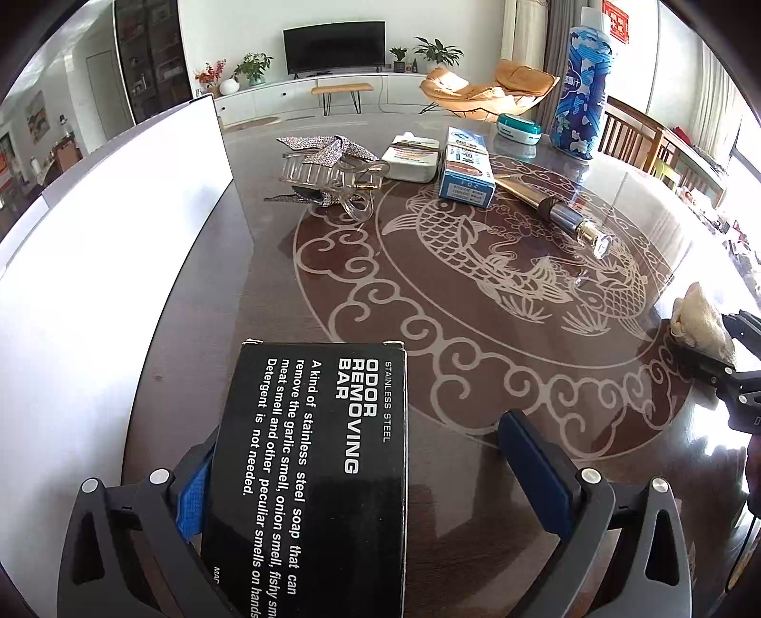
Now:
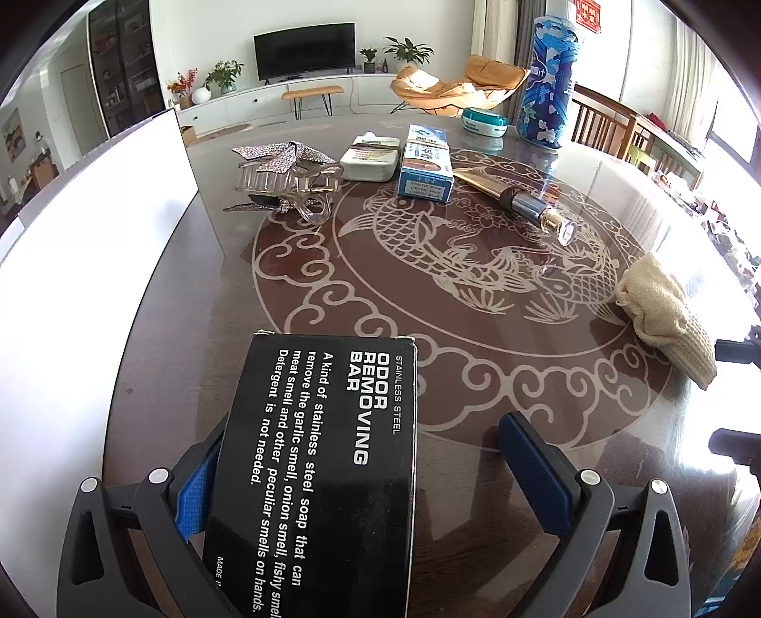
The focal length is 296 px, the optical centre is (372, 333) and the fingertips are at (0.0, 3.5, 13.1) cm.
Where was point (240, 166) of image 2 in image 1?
[284, 156]
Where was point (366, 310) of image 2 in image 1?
[412, 310]
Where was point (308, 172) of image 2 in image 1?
[354, 167]
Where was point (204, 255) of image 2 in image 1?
[238, 244]
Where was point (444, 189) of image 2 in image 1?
[486, 195]
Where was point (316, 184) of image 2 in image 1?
[361, 180]
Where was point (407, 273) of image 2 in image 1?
[451, 276]
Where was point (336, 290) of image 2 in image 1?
[381, 289]
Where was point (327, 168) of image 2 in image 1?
[374, 165]
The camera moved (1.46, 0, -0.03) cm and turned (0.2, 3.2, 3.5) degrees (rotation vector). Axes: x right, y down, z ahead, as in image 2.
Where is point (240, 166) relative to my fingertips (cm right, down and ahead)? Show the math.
Match in image 1: (284, 156)
Lens distortion: too large to triangulate
Depth ≈ 16.5 cm
Right of the camera ≈ -9.1 cm
Down from the camera ≈ -11.5 cm
Offset = (right, down, depth) - fingertips = (-9.1, -11.5, 16.5) - (0.0, 3.5, 13.1) = (-9.1, -15.0, 3.4) cm
Would the fingertips close on that exact spot? no
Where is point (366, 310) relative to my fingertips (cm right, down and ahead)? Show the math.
Match in image 1: (412, 310)
Lens distortion: small
Without the rotation = (412, 310) rotated by (-0.2, -3.2, -3.5) degrees = (394, 309)
Disparity in x = 394 - 366 = 28 px
Pixels from centre = 394 - 372 = 22 px
Depth = (focal length · move right - pixels from centre · move ahead) / disparity = (296 · 1.46 - 22 · (-0.03)) / 28 = (432.16 - (-0.66)) / 28 = 432.82 / 28 = 15.5 cm
Right of the camera = (x - centre x) · depth / focal length = (366 - 372) · 15.5 / 296 = -0.3 cm
Down from the camera = (y - centre y) · depth / focal length = (310 - 333) · 15.5 / 296 = -1.2 cm
Offset = (right, down, depth) - fingertips = (-0.3, -1.2, 15.5) - (0.0, 3.5, 13.1) = (-0.3, -4.7, 2.4) cm
Would the fingertips close on that exact spot? no
